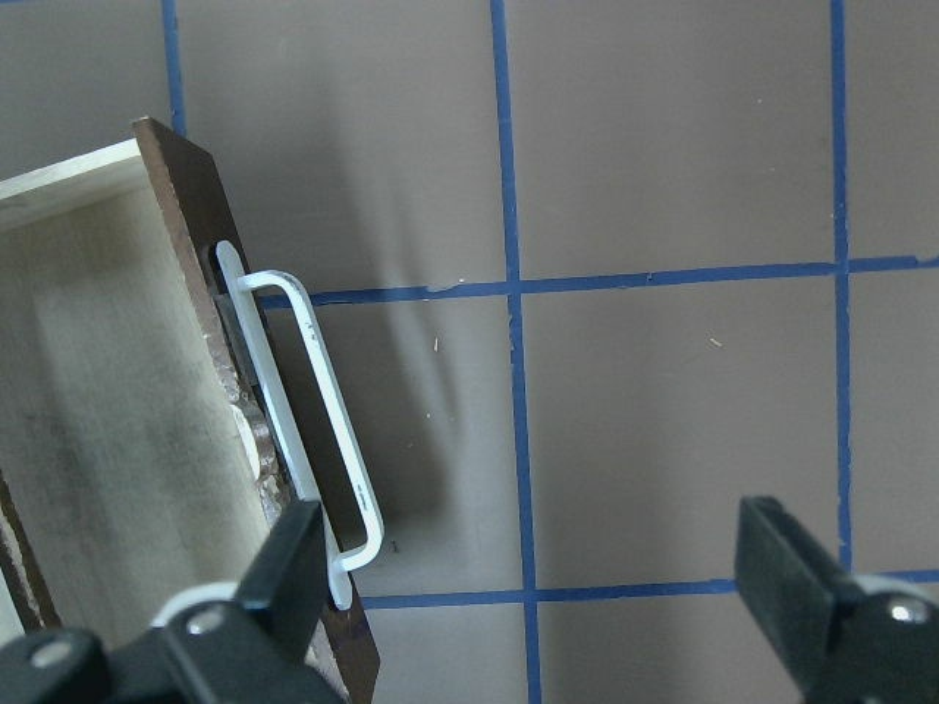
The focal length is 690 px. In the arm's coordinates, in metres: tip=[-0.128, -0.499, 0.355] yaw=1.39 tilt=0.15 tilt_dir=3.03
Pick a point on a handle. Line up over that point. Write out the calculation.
Handle: pixel (242, 285)
Going straight down, the gripper lands at: (513, 375)
Offset right in the image ≈ -0.139 m
Offset up in the image ≈ 0.062 m
Image right, in the arm's axes = (cos(yaw), sin(yaw)) = (cos(1.39), sin(1.39)) = (0.180, 0.984)
Image up, in the arm's axes = (-sin(yaw), cos(yaw)) = (-0.984, 0.180)
Move = offset right × image right + offset up × image up = -0.139 × (0.180, 0.984) + 0.062 × (-0.984, 0.180) = (-0.086, -0.126) m
Goal = tip + move = (-0.128, -0.499) + (-0.086, -0.126) = (-0.214, -0.625) m
Length of the move = √((-0.086)² + (-0.126)²) = 0.153 m
Lined up to begin with (within 0.02 m)? 0.153 ≥ 0.02, so no
